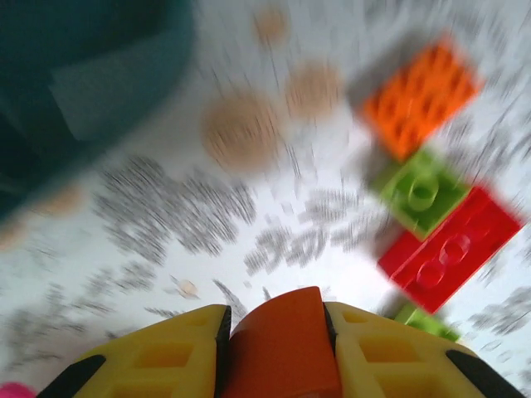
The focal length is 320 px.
the orange lego near (423, 95) max extent - 0.048 m
the orange lego near (423, 95) real width - 0.031 m
less depth (the red block near (430, 269) vs the reddish-orange lego near (280, 351)) - the reddish-orange lego
